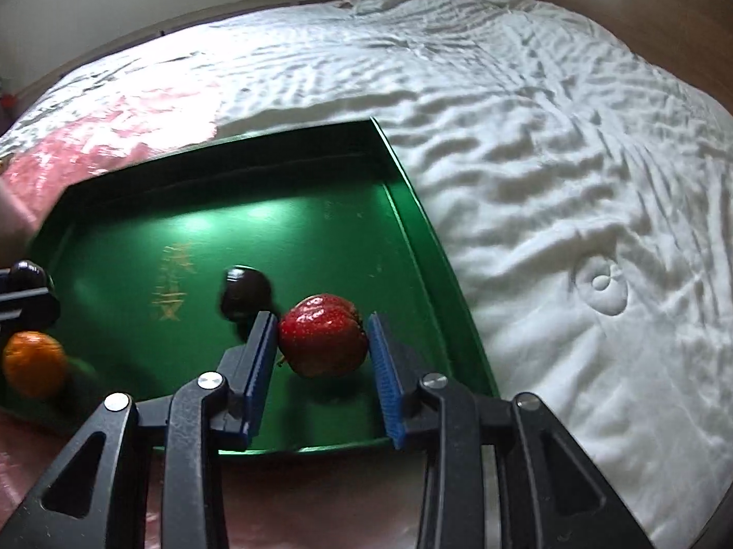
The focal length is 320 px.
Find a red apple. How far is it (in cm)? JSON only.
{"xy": [323, 335], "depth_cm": 10.9}
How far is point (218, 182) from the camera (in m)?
0.256
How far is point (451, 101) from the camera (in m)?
0.294
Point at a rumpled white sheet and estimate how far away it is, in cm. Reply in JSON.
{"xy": [564, 148], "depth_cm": 22.1}
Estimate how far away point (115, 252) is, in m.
0.212
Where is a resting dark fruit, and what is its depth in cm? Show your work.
Location: (244, 291)
Edge pixels: (246, 267), (246, 322)
Size in the image = 322 - 267 = 55 px
Real size: about 2.8 cm
Depth = focal length * real size / size in the image = 320 * 2.8 / 55 = 16.3 cm
